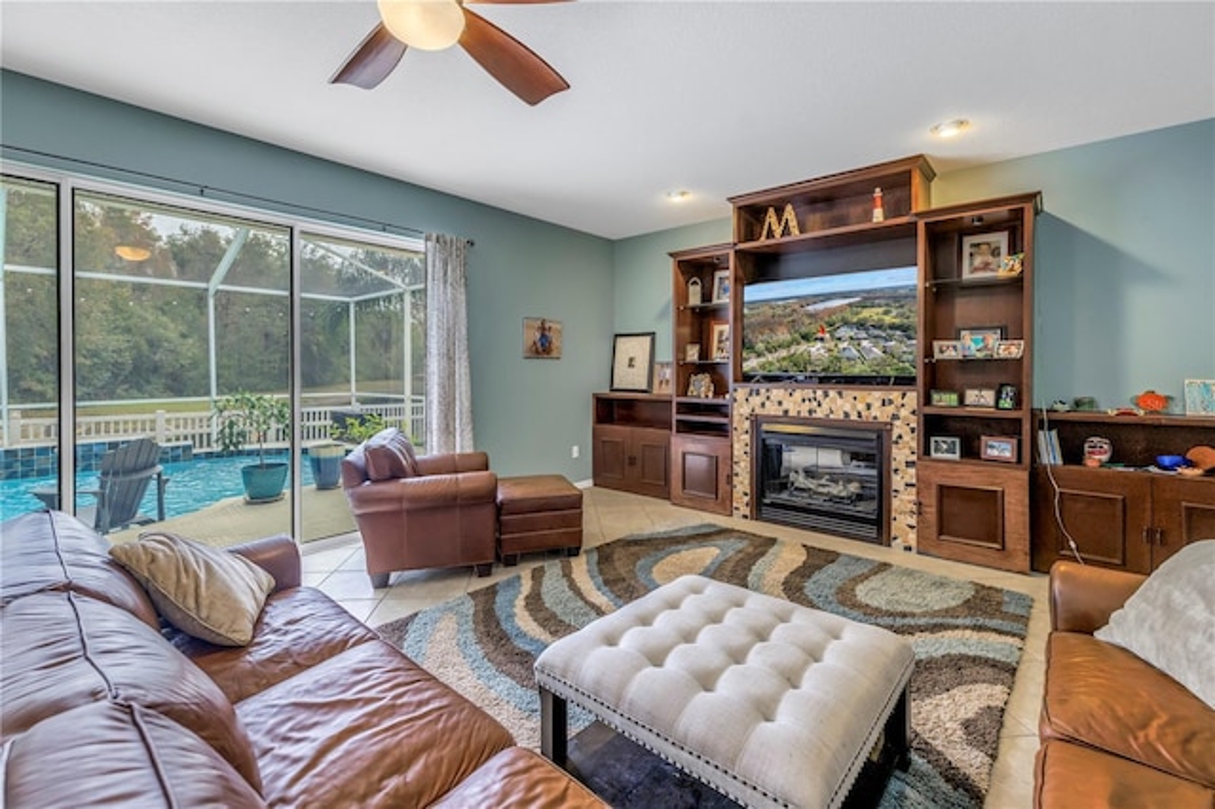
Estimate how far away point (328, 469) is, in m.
3.990
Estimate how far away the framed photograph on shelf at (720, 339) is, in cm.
510.9
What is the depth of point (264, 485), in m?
3.697
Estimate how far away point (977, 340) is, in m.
3.594
